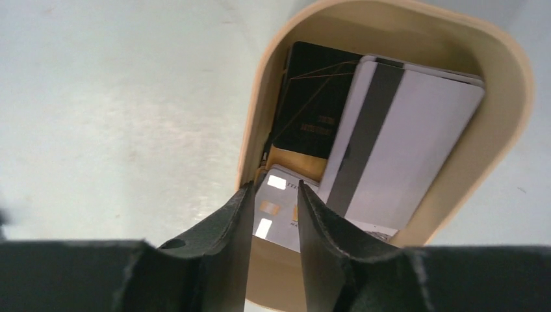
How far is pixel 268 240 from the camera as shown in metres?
0.181

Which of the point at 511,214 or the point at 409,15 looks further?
the point at 511,214

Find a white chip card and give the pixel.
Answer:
(276, 218)

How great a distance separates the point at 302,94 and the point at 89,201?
190 mm

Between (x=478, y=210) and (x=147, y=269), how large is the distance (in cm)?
20.6

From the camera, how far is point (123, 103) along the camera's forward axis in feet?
0.552

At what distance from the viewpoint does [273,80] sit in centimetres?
14.1

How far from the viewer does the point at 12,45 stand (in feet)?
0.515

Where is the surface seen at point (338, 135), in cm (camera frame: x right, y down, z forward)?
(3.0, -1.0, 13.9)

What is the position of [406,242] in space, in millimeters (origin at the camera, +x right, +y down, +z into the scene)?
(75, 50, 162)

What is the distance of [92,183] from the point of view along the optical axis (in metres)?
0.208

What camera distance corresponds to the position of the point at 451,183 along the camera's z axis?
0.144 m

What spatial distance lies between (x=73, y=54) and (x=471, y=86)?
0.674 ft

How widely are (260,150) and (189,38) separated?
2.72 inches

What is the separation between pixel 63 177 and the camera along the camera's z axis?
208 mm

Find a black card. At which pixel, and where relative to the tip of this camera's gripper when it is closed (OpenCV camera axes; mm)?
(312, 97), offset (19, -47, -6)

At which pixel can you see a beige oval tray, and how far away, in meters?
(254, 136), 0.140 meters

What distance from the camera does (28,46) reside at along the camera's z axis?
156mm

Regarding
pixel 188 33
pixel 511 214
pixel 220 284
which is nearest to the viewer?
pixel 220 284

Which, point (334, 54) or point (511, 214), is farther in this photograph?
point (511, 214)
